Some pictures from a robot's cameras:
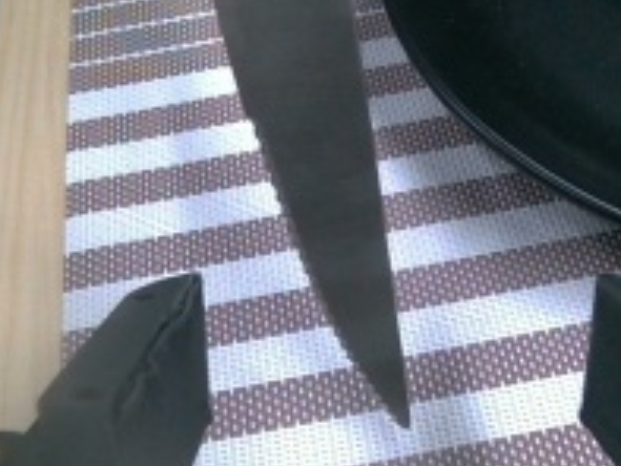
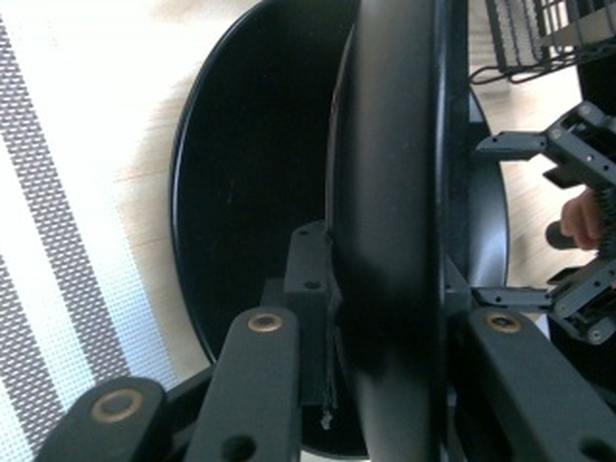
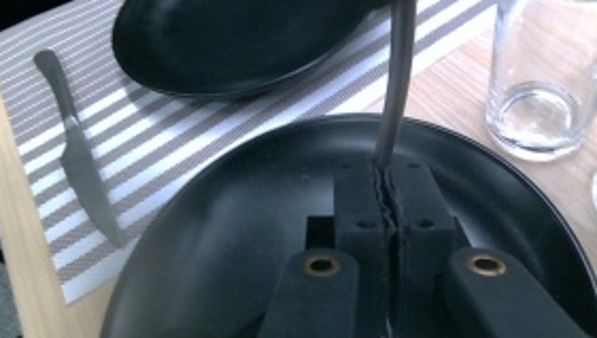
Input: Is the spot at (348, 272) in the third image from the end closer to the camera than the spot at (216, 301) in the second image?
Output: yes
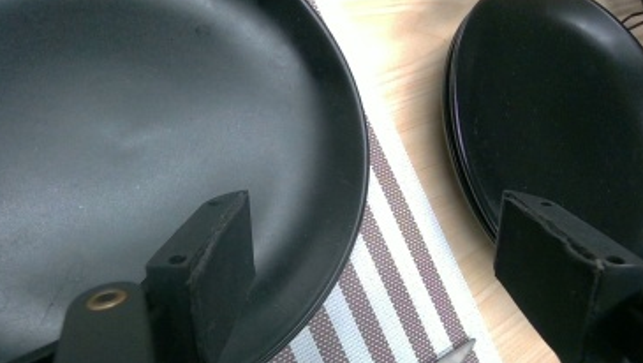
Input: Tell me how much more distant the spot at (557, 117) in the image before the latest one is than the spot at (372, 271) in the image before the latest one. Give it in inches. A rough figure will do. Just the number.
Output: 5
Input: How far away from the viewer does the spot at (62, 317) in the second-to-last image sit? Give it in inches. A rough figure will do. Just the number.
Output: 10
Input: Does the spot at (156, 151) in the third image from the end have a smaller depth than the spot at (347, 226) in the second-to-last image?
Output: no
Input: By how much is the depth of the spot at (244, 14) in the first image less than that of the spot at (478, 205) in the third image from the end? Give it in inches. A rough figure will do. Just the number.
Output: 6
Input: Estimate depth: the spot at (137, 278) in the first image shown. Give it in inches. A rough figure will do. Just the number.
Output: 7
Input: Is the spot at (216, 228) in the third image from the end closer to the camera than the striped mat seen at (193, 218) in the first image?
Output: yes
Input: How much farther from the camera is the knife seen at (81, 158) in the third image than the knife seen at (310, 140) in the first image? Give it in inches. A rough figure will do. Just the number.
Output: 9
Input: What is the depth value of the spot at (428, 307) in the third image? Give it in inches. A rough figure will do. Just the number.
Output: 3
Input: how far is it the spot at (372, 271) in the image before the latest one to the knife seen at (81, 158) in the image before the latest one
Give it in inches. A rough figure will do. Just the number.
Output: 12
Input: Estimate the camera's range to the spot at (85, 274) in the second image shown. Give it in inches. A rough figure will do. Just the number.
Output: 6
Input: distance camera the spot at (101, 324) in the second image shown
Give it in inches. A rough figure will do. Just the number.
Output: 6
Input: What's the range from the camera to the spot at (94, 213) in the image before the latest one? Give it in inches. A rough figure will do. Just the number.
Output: 12
